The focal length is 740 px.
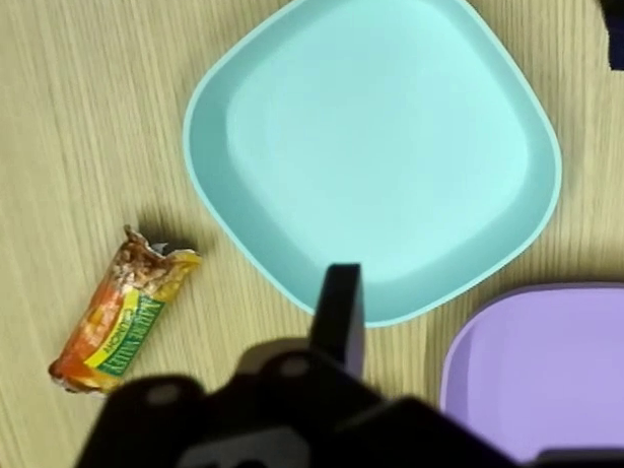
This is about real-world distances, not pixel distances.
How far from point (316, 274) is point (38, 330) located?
0.192m

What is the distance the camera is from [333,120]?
42.7 centimetres

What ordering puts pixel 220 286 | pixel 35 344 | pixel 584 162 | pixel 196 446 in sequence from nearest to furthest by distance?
pixel 196 446 < pixel 584 162 < pixel 220 286 < pixel 35 344

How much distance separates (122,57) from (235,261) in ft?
0.449

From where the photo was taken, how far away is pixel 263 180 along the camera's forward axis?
0.449 meters

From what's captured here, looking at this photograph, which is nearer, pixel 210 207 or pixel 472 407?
pixel 210 207

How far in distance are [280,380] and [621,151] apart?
353 mm

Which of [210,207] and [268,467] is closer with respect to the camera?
[268,467]

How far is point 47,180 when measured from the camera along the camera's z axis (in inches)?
18.58

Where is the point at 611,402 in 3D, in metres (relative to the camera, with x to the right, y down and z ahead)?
(0.199, 0.113, 0.474)

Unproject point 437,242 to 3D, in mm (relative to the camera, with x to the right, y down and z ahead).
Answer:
(77, 5, 448)

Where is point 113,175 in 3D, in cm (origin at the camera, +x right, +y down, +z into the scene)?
(-11.6, -3.6, 46.4)

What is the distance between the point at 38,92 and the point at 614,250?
351 mm

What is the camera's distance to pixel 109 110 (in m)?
0.447

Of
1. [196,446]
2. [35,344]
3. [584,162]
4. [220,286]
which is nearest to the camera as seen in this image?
[196,446]

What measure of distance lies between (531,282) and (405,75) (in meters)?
0.152

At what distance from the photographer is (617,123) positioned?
15.77 inches

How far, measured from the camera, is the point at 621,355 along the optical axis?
45.9 cm

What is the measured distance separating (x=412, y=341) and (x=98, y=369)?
19.6 centimetres

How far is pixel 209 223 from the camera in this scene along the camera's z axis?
1.533 ft

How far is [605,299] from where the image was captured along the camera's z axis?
44.4 cm

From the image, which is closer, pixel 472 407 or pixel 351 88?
pixel 351 88

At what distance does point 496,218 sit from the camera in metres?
0.432
